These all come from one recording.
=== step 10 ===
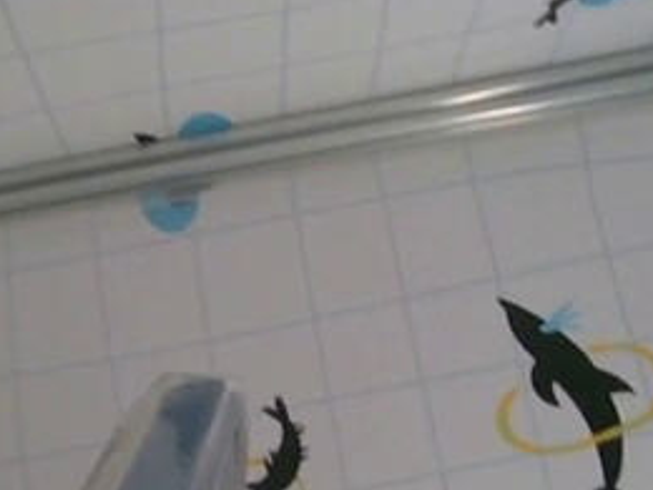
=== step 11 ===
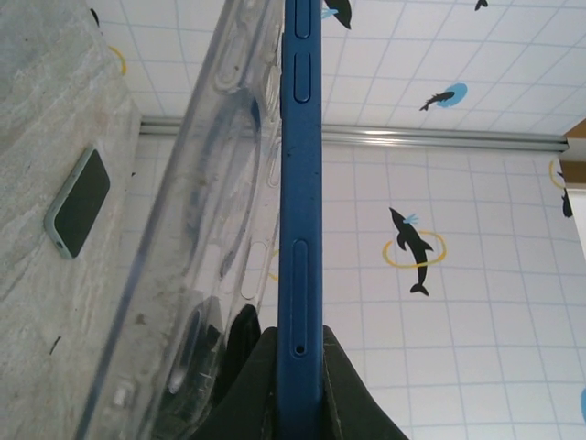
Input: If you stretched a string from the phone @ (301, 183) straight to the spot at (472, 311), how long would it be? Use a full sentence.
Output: The spot at (472, 311) lies at a distance from the phone @ (301, 183) of about 29 inches.
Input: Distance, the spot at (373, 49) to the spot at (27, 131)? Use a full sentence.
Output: The actual distance between the spot at (373, 49) and the spot at (27, 131) is close to 20 inches.
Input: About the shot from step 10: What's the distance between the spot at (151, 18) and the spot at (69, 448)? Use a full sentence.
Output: The segment joining the spot at (151, 18) and the spot at (69, 448) has a length of 13 inches.
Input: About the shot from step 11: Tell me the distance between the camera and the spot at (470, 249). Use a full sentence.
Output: The distance between the lens and the spot at (470, 249) is 29 inches.
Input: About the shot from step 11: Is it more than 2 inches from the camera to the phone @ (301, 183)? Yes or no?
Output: Yes
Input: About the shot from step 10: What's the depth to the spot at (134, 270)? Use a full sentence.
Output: The z-distance from the camera to the spot at (134, 270) is 32 inches.
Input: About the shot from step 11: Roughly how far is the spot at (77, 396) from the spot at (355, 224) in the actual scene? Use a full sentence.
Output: The spot at (77, 396) and the spot at (355, 224) are 22 inches apart.
